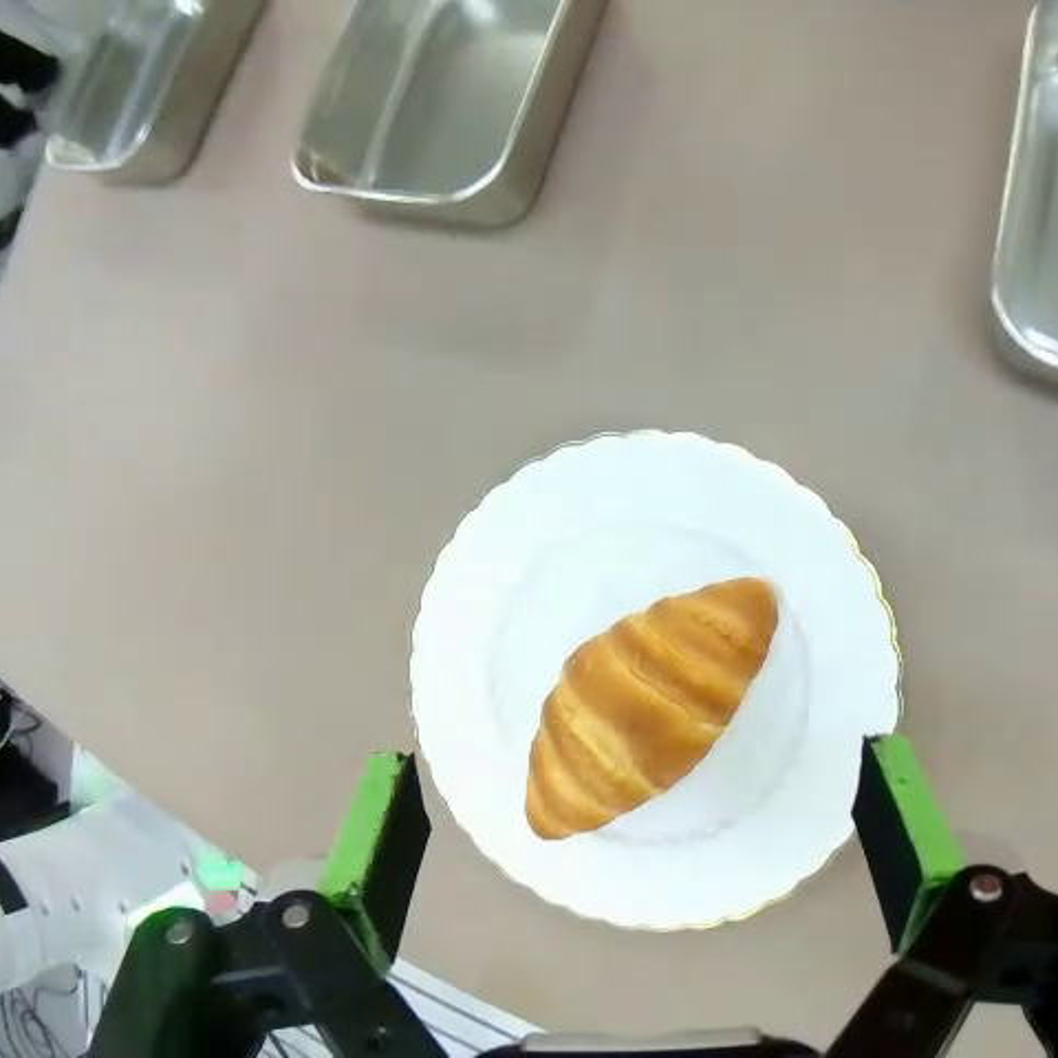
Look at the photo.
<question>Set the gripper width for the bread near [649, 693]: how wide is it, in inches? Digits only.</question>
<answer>2.6</answer>
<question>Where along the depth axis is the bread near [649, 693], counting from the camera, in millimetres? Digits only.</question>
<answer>307</answer>
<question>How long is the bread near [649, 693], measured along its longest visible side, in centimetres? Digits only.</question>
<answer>12.3</answer>
